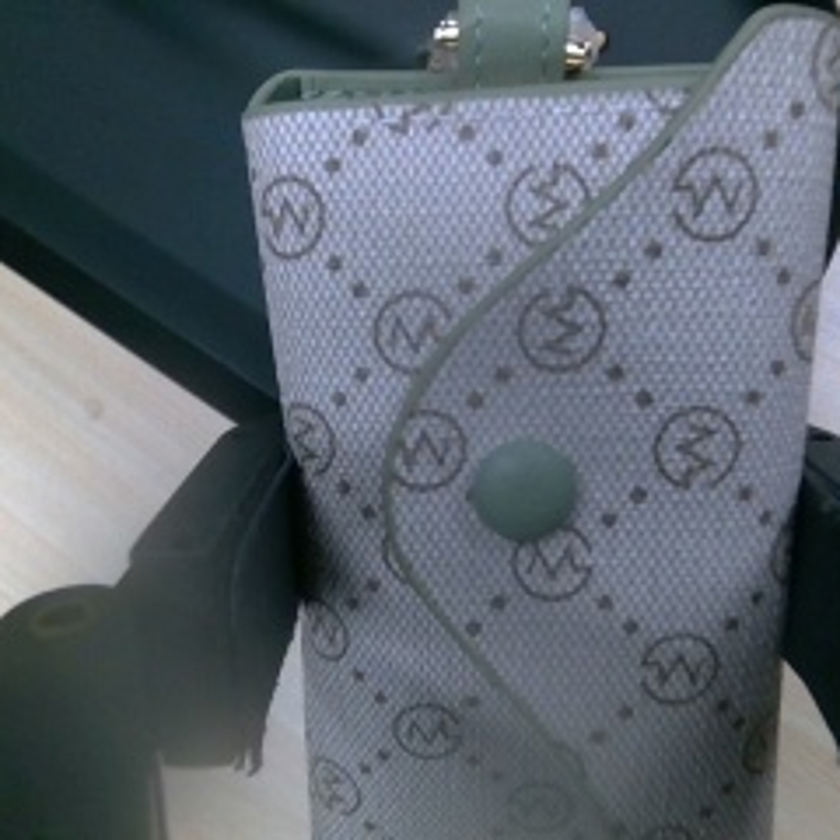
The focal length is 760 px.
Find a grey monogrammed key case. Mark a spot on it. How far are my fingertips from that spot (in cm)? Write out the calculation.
Where the fingertips would meet: pixel (514, 463), depth ~ 11.2 cm
Grey monogrammed key case: pixel (551, 474), depth ~ 7.5 cm
Forward = object depth - fingertip depth = 7.5 - 11.2 = -3.7 cm
Right of the fingertips ~ 0.1 cm
Down from the fingertips ~ -0.1 cm
Straight-line distance = sqrt(forward**2 + right**2 + down**2) = sqrt((-3.7)**2 + 0.1**2 + (-0.1)**2) = 3.7 cm
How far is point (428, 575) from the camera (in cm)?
8.0
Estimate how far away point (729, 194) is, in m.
0.068
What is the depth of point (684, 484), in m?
0.075
